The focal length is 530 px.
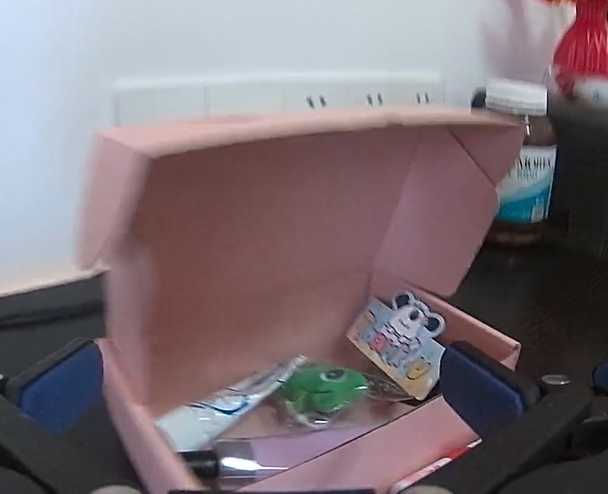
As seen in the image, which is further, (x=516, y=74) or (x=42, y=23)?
(x=516, y=74)

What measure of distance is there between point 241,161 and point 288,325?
0.396ft

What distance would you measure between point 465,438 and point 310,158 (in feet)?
0.513

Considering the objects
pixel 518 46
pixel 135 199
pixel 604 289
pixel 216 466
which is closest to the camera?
pixel 135 199

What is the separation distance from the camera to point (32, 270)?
41.6 cm

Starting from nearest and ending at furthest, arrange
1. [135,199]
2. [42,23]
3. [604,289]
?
[135,199]
[42,23]
[604,289]

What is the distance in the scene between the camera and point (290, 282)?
292mm

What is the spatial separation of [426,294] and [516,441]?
8.98 inches

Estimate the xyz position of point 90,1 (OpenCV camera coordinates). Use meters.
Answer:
(-0.175, -0.203, 0.380)

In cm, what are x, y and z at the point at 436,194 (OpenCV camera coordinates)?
(7.0, -2.7, 27.4)

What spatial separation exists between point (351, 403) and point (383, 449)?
5.9 centimetres

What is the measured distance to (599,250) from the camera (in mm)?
534

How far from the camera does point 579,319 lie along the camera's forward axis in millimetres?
388

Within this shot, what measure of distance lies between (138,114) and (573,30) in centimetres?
61.7

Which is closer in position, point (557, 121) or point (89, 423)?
point (89, 423)

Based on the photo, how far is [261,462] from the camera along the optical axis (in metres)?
0.218

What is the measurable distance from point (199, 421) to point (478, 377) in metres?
0.158

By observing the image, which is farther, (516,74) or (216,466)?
(516,74)

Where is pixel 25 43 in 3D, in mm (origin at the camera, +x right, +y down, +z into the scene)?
(-221, -161, 359)

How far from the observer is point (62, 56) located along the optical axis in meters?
0.382

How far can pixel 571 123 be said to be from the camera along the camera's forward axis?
53.6cm

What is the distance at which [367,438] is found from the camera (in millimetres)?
196

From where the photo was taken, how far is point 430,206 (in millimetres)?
281
